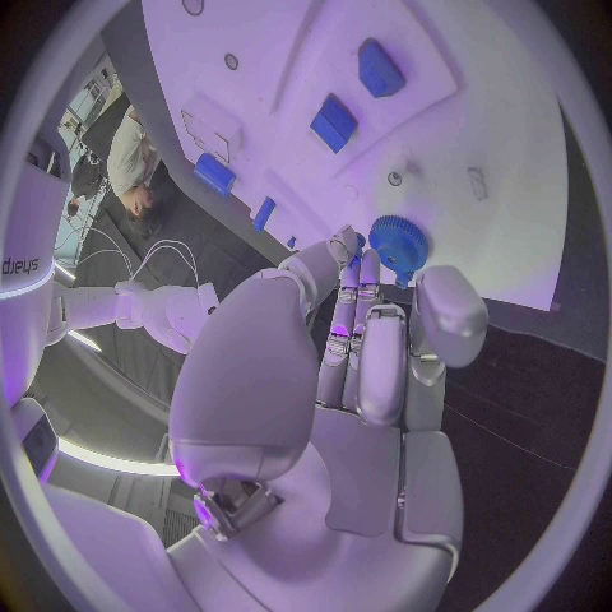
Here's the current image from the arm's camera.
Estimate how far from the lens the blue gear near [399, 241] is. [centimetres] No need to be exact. 13 centimetres.
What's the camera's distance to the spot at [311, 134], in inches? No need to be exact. 4 inches.
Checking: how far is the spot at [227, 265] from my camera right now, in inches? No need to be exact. 46 inches.
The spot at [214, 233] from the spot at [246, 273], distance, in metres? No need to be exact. 0.34 metres.
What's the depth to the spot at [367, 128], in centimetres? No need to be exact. 8 centimetres.
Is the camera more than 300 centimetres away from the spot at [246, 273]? No.
